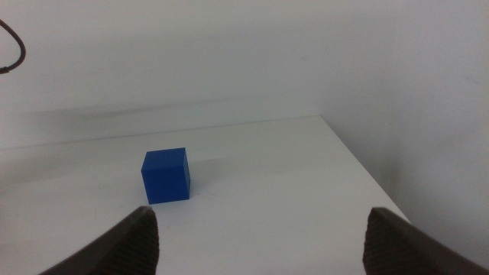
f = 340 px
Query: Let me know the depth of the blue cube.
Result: around 0.432 m
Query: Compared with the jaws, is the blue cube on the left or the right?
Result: left
